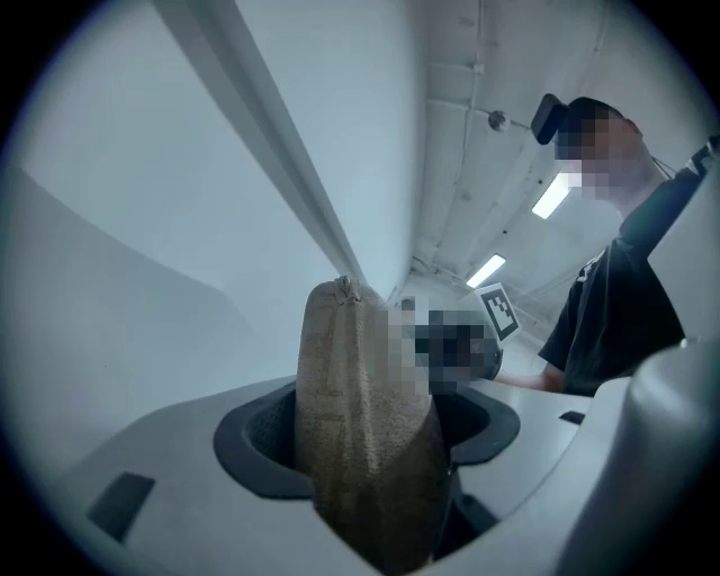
(1) What's the difference between how far the spot at pixel 466,264 is and how far the spot at pixel 294,149 is from the camera? Give it in cm.
Solution: 303.4
(2) Looking at this photo, is the spot at pixel 426,219 farther from the camera than the spot at pixel 288,223?
Solution: Yes
(3) What depth does the camera see the spot at pixel 213,235 at? Give it in cm.
Solution: 58.6
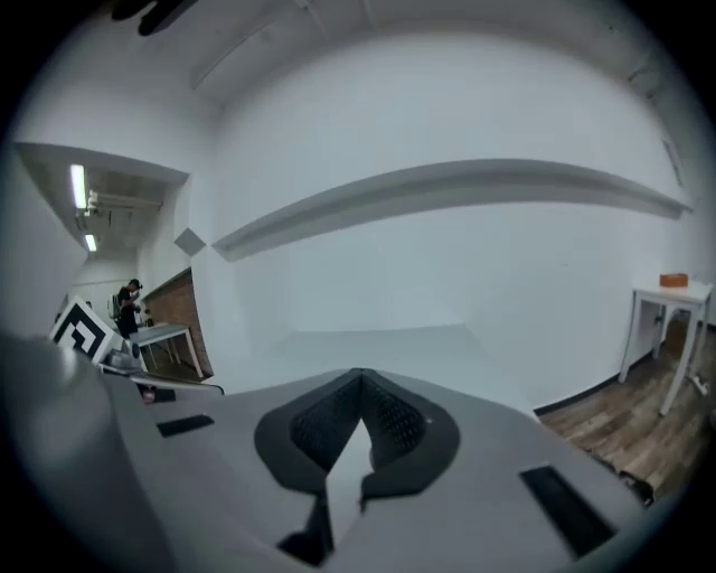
(4) Looking at this photo, is the spot at pixel 274,325 farther from the camera than the spot at pixel 448,299?
Solution: Yes
(5) What depth does the camera see the spot at pixel 229,153 at? Give it in cm.
Solution: 97.1
